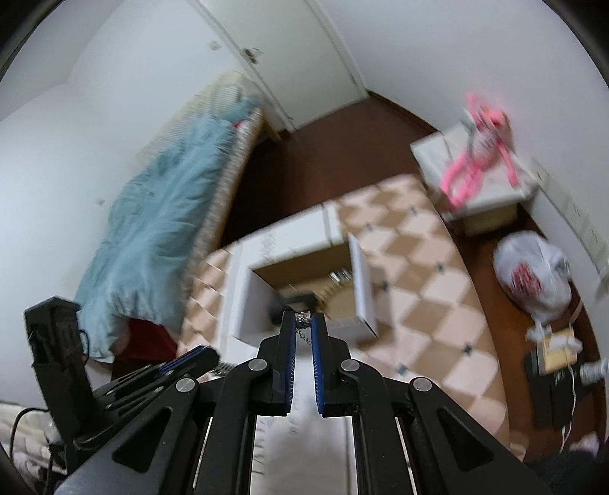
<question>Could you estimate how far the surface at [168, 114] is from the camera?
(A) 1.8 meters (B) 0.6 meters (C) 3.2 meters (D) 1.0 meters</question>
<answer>(A)</answer>
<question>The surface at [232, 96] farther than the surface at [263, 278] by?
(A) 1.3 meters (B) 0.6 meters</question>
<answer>(A)</answer>
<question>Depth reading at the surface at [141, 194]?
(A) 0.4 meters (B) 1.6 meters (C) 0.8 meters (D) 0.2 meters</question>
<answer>(B)</answer>
